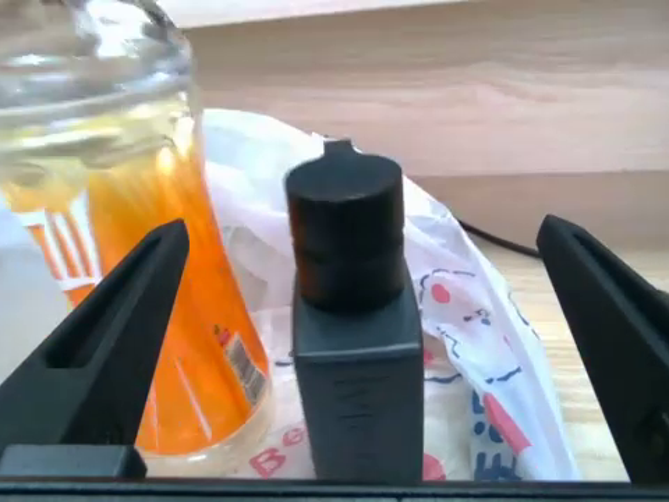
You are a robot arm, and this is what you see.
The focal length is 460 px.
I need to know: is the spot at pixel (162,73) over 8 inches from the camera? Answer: Nope
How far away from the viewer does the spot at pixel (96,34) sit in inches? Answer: 4.3 inches
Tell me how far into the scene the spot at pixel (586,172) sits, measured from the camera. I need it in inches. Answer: 15.9 inches
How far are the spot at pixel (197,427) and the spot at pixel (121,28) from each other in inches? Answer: 5.4 inches
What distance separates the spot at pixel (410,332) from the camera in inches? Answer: 4.7 inches
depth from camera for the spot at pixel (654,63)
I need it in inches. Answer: 13.8 inches
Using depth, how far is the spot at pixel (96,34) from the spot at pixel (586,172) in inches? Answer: 16.0 inches
